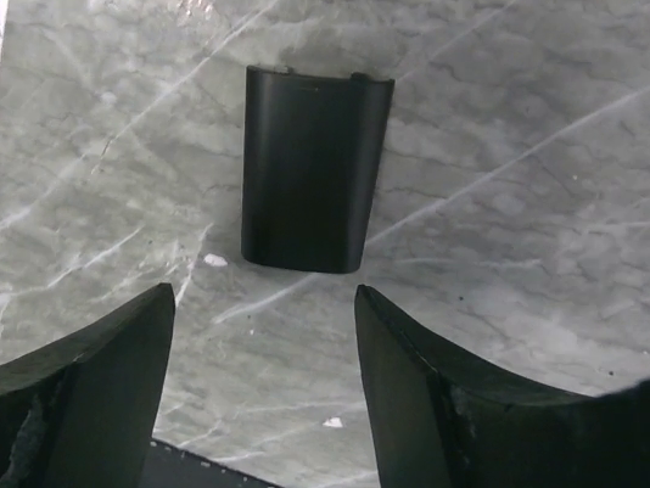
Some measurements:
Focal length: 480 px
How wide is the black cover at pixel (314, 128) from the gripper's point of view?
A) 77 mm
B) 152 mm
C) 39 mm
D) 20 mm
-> C
